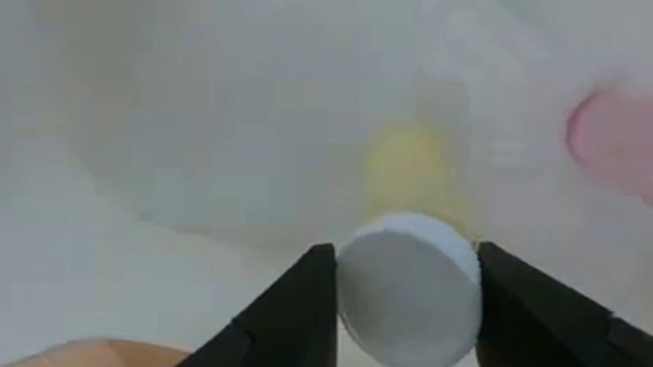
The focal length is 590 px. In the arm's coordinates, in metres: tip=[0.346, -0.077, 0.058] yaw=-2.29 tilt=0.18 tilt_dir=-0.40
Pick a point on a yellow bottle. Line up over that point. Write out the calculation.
Yellow bottle: at (407, 240)
Where the gripper would land: (407, 274)
Error right in the image ≈ -0.001 m
Error up in the image ≈ 0.011 m
Image right, in the arm's axes = (cos(yaw), sin(yaw)) = (cos(-2.29), sin(-2.29)) = (-0.659, -0.752)
Image up, in the arm's axes = (-sin(yaw), cos(yaw)) = (0.752, -0.659)
Move = error right × image right + error up × image up = -0.001 × (-0.659, -0.752) + 0.011 × (0.752, -0.659) = (0.009, -0.006) m
New position = tip + move = (0.346, -0.077) + (0.009, -0.006) = (0.355, -0.083) m
Length of the move = √(0.009² + (-0.006)²) = 0.011 m
Lined up before the move (within 0.02 m)? 0.011 < 0.02, so yes
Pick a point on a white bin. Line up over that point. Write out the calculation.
White bin: at (31, 240)
Where the gripper would land: (407, 274)
Error right in the image ≈ -0.090 m
Error up in the image ≈ -0.004 m
Image right, in the arm's axes = (cos(yaw), sin(yaw)) = (cos(-2.29), sin(-2.29)) = (-0.659, -0.752)
Image up, in the arm's axes = (-sin(yaw), cos(yaw)) = (0.752, -0.659)
Move = error right × image right + error up × image up = -0.090 × (-0.659, -0.752) + (-0.004) × (0.752, -0.659) = (0.056, 0.070) m
New position = tip + move = (0.346, -0.077) + (0.056, 0.070) = (0.402, -0.007) m
Length of the move = √(0.056² + 0.070²) = 0.090 m
Lined up before the move (within 0.02 m)? 0.090 ≥ 0.02, so no
